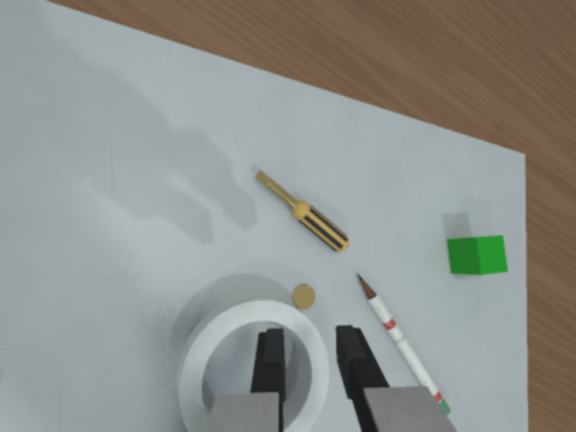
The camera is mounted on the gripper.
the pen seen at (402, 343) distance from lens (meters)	0.283
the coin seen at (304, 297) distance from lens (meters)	0.264
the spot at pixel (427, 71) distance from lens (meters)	0.347
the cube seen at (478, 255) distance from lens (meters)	0.295
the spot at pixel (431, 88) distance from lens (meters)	0.346
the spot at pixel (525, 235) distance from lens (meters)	0.367
